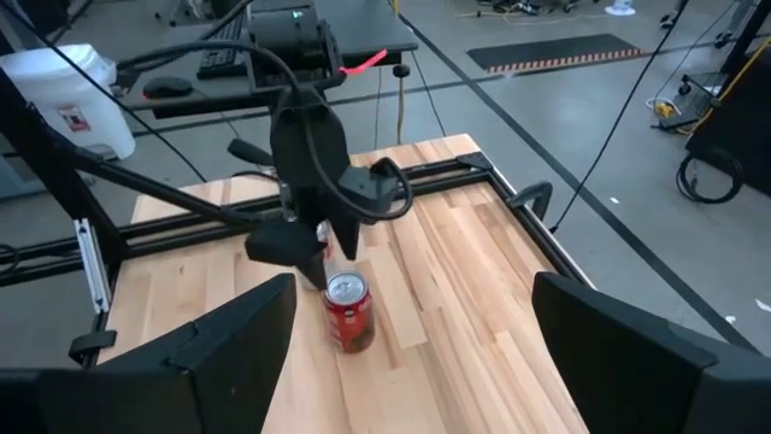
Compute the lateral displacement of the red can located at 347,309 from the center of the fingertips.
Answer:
Left: 2.1 inches
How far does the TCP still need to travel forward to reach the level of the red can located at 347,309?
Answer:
About 12.6 inches
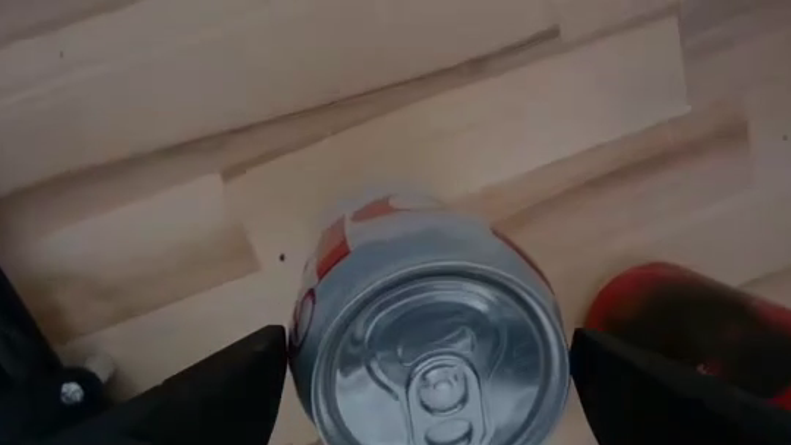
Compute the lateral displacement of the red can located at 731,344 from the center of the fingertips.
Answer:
Right: 4.2 inches
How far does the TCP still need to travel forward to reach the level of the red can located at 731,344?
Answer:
About 1.8 inches
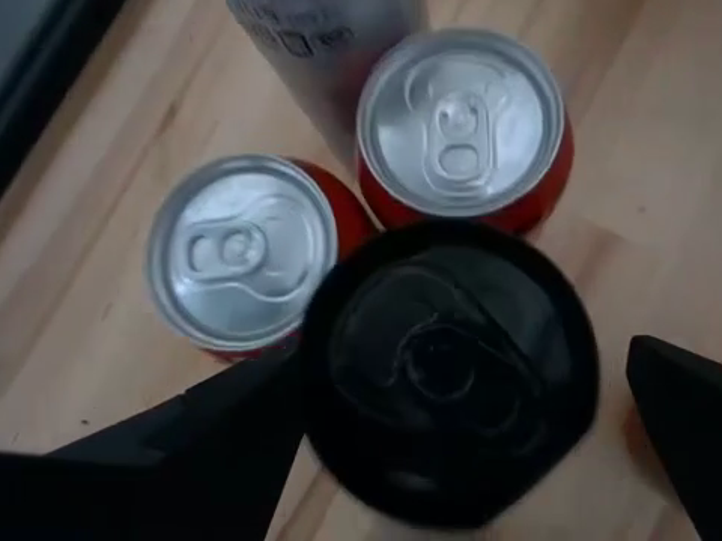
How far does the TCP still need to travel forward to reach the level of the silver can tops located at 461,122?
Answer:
About 1.3 inches
